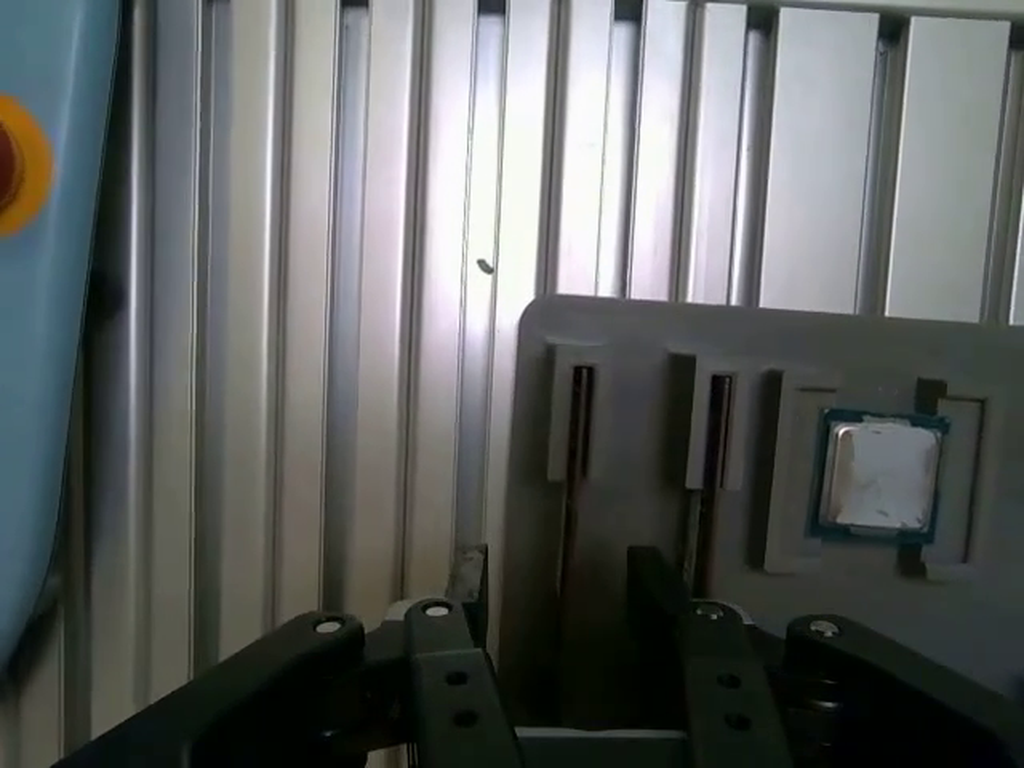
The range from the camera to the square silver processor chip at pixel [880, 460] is 17.4 cm.
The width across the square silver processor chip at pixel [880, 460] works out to 3.2 cm.
